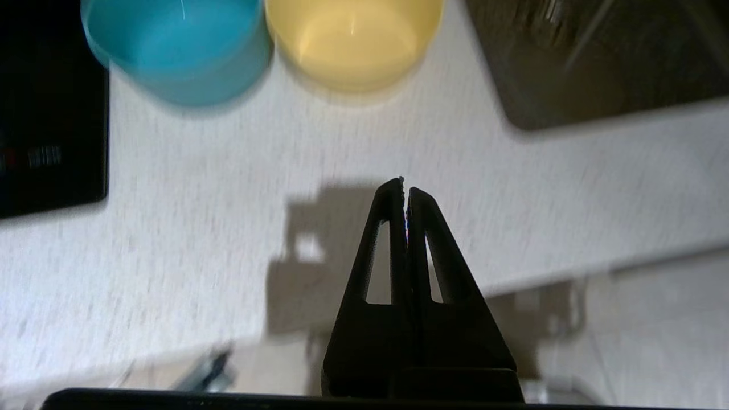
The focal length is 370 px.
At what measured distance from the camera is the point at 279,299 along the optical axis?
9.61 inches

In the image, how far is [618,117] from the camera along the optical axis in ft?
0.95

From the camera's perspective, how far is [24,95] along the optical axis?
0.29 metres

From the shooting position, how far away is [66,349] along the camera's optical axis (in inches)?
9.17

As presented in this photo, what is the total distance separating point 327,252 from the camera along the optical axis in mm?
254

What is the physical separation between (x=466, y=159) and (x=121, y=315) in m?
0.26

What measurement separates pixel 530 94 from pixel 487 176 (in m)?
0.08

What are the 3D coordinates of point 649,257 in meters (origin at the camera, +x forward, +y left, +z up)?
(0.255, -0.196, -0.033)

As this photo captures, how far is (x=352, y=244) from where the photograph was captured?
258 millimetres

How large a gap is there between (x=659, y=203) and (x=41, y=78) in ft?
1.58

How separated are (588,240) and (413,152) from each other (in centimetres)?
13.7

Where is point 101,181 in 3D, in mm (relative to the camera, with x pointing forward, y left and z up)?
(265, 191, 21)

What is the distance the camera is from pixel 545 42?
31.1 cm

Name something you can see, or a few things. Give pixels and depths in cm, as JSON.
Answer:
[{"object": "blue bowl", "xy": [176, 48], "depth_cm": 30.1}, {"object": "yellow bowl", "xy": [353, 40], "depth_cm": 30.9}]

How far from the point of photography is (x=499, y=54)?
307 millimetres
